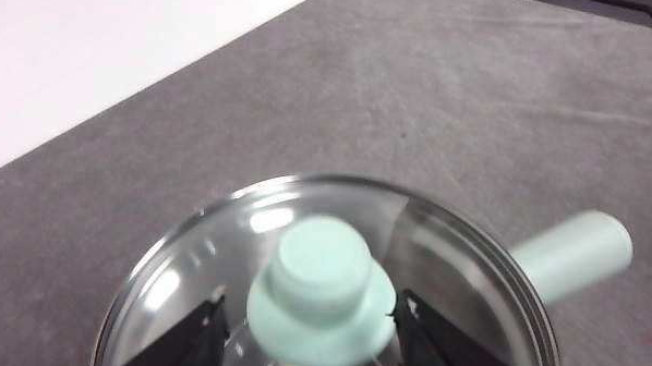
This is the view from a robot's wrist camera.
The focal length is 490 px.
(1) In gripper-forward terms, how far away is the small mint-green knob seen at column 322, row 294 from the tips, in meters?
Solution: About 0.019m along the axis.
